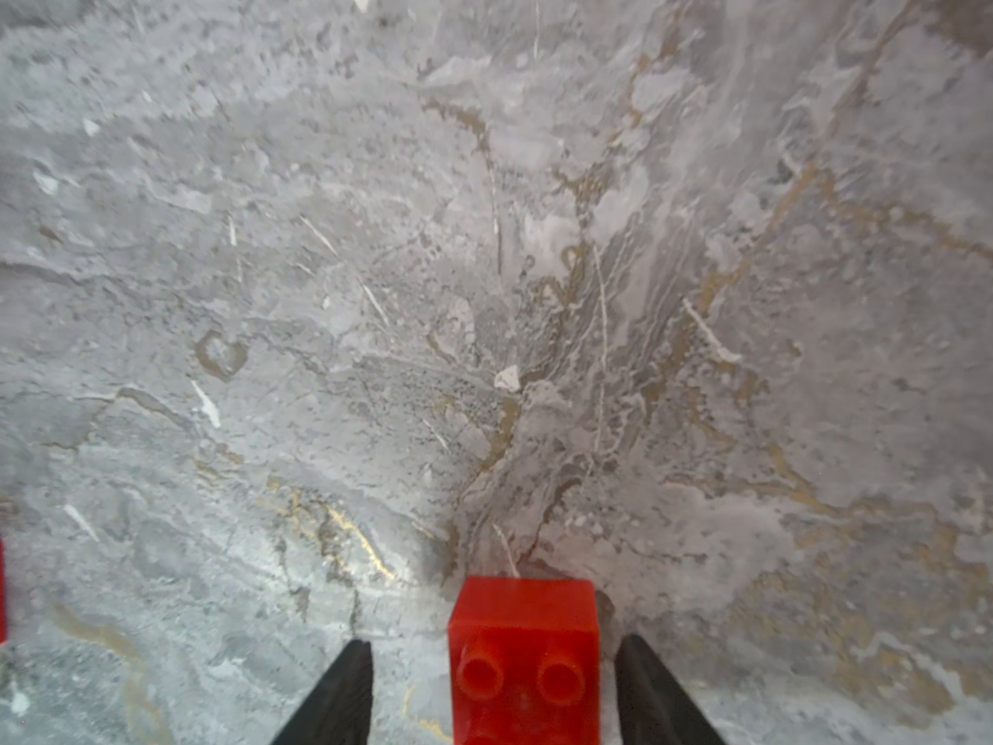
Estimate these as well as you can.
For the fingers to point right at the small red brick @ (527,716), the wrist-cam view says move down.
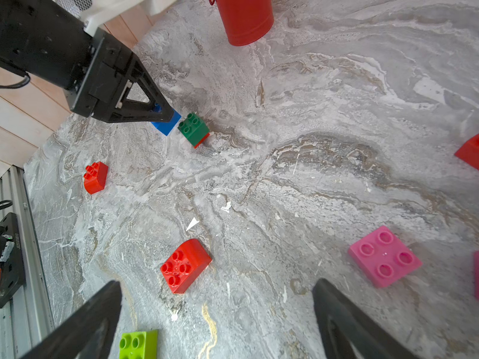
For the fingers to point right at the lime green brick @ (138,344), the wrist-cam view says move down.
